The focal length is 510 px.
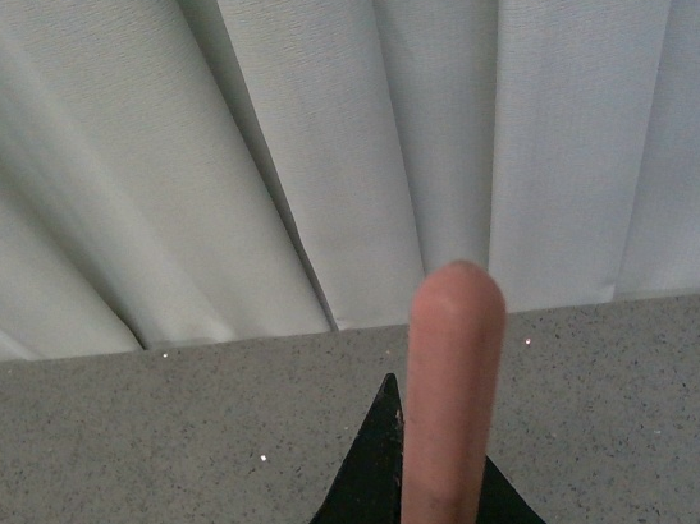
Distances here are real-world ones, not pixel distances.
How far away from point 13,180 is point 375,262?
264 mm

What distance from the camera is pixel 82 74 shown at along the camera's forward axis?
26.6cm

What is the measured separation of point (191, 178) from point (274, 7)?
0.12m

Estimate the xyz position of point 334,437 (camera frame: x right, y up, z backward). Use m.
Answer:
(-0.011, -0.128, -0.366)

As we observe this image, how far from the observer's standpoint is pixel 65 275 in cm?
41.2

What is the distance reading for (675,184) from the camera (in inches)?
13.27

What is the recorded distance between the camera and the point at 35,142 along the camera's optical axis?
330 mm

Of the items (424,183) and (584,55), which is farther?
(424,183)

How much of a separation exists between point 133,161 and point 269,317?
17.0 centimetres

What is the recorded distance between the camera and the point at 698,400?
1.076 feet

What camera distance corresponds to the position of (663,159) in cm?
32.5

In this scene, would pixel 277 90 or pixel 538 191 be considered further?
pixel 538 191

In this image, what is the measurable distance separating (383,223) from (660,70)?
0.18 metres

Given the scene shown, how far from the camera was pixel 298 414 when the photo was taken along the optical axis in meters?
0.39

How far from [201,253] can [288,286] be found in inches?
2.74

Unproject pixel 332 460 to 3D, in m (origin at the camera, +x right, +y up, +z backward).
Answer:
(-0.013, -0.140, -0.354)

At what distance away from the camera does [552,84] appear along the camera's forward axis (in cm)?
25.2

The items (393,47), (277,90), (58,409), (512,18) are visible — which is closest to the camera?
(512,18)

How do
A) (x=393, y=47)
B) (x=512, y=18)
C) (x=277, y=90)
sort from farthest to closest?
1. (x=393, y=47)
2. (x=277, y=90)
3. (x=512, y=18)

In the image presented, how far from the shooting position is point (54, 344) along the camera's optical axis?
0.47 meters

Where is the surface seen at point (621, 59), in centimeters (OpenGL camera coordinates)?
(13.1, 9.8, -24.6)

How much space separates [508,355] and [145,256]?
0.939ft

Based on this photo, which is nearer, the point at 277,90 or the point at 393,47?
the point at 277,90
